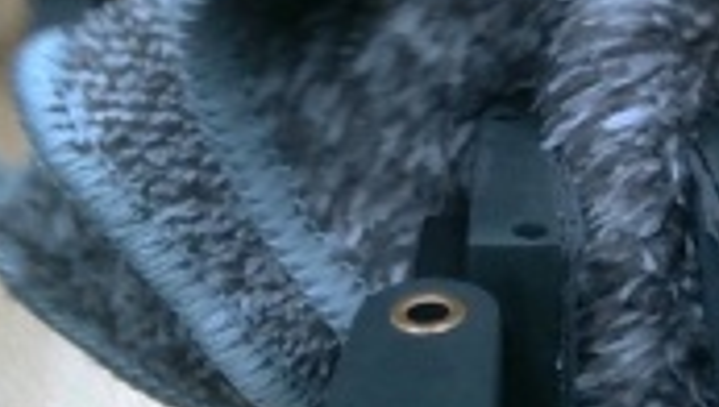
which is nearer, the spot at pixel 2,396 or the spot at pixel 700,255 the spot at pixel 700,255
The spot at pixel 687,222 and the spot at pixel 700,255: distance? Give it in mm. 3 mm
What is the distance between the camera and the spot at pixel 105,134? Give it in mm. 86 mm
